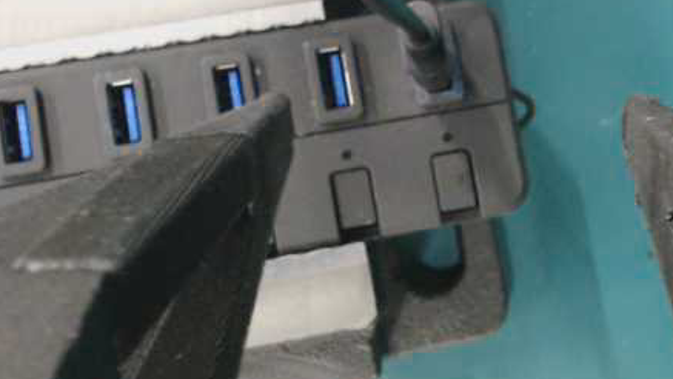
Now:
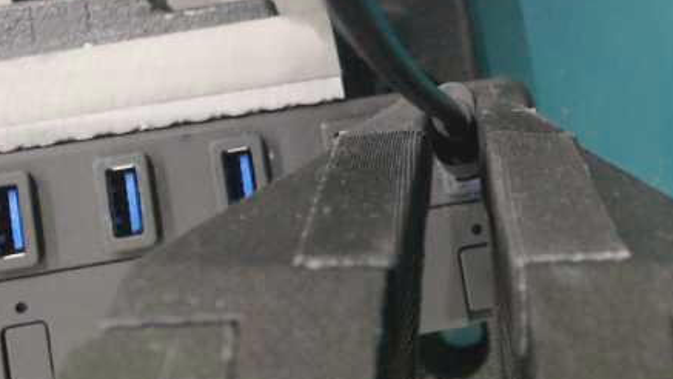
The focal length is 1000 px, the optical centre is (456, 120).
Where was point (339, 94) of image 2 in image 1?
[320, 16]
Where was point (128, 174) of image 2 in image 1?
[127, 89]
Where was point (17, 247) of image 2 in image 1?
[25, 156]
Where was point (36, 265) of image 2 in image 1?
[42, 171]
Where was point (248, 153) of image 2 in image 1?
[237, 69]
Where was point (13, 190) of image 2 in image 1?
[21, 104]
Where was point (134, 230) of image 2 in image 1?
[132, 139]
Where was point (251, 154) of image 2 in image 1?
[239, 71]
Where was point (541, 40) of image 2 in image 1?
out of view
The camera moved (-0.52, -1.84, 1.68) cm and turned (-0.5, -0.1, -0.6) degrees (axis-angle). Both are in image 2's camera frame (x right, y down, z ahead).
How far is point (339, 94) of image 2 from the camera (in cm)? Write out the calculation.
In image 1: (320, 16)
Lens distortion: small
Without the rotation = (320, 16) rotated by (0.5, 0.1, 0.6) degrees = (323, 6)
Disparity in y = 6 − 94 = -88 px
Pixels from centre = 6 − 120 = -114 px
Depth = (focal length × move down − pixels from centre × move ahead) ÷ disparity = (1000 × (-1.84) − (-114) × 1.68) ÷ (-88) = (-1840 − (-191.52)) ÷ (-88) = -1648.48 ÷ (-88) = 18.7 cm
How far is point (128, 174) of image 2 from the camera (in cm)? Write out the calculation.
In image 1: (127, 89)
Lens distortion: small
Without the rotation = (127, 89) rotated by (0.5, 0.1, 0.6) degrees = (129, 77)
Disparity in y = 77 − 174 = -97 px
Pixels from centre = 77 − 120 = -43 px
Depth = (focal length × move down − pixels from centre × move ahead) ÷ disparity = (1000 × (-1.84) − (-43) × 1.68) ÷ (-97) = (-1840 − (-72.24)) ÷ (-97) = -1767.76 ÷ (-97) = 18.2 cm
